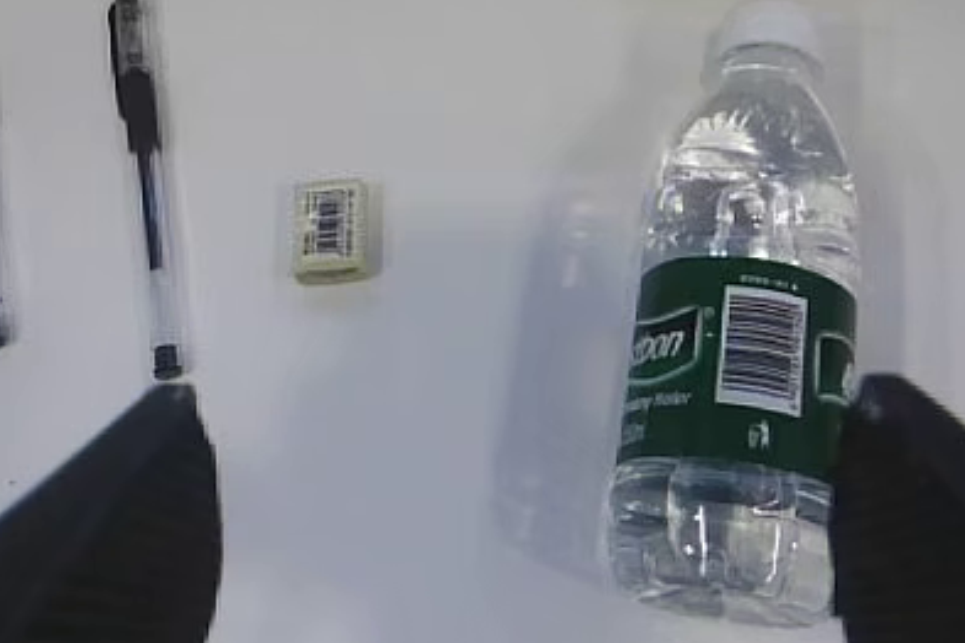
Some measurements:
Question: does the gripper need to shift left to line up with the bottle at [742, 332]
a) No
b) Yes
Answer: a)

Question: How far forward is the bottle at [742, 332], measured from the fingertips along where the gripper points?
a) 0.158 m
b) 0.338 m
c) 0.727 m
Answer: a)

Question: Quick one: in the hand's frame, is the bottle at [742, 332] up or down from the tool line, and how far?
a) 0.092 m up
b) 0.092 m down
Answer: b)

